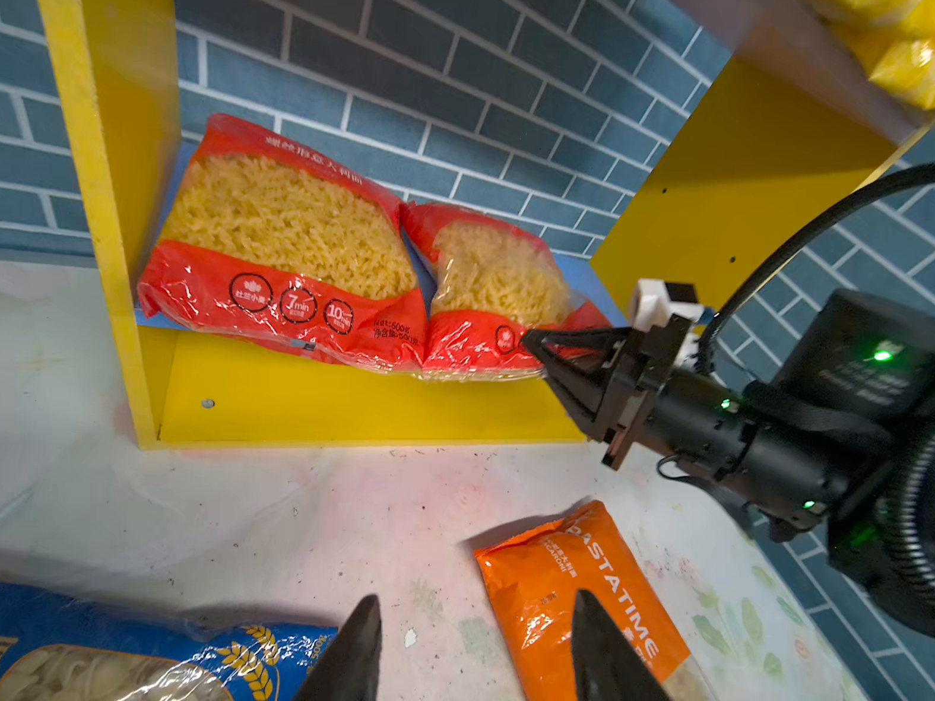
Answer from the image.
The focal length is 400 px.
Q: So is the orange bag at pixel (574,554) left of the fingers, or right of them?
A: right
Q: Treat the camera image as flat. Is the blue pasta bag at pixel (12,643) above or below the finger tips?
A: below
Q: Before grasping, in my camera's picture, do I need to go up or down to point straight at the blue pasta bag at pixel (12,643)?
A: down
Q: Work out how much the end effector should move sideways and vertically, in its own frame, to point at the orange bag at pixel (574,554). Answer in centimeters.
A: right: 10.1 centimeters, down: 23.0 centimeters
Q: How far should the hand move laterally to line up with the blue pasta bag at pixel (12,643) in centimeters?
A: left: 24.0 centimeters
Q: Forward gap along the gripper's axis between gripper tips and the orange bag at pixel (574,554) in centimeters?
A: 21.4 centimeters
